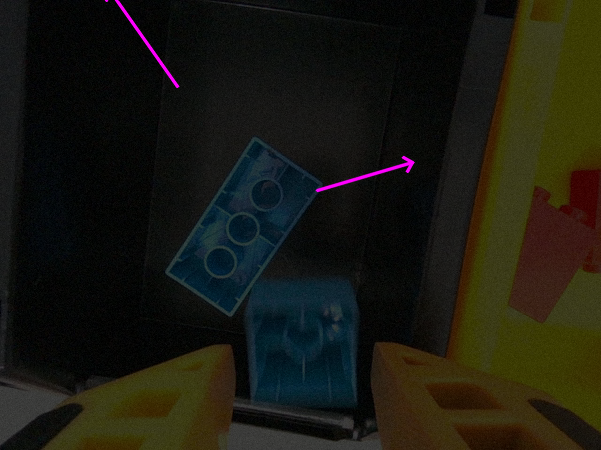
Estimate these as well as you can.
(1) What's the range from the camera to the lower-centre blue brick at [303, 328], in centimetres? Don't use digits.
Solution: thirteen centimetres
